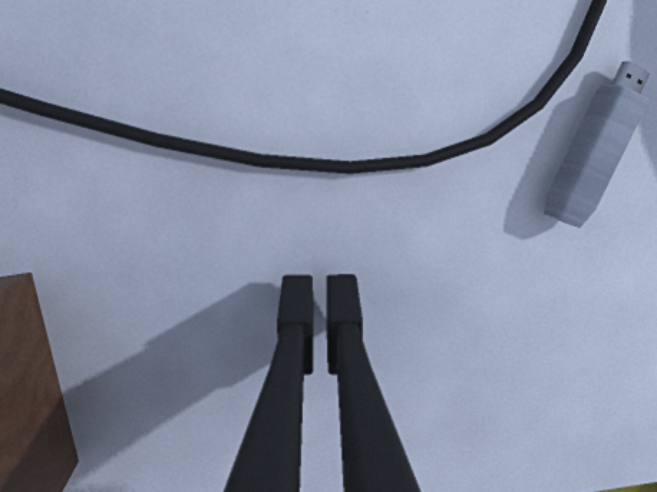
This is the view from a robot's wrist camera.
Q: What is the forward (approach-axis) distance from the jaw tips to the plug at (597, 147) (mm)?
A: 15
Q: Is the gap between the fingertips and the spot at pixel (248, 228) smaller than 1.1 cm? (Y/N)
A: N
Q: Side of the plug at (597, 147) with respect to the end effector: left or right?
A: right
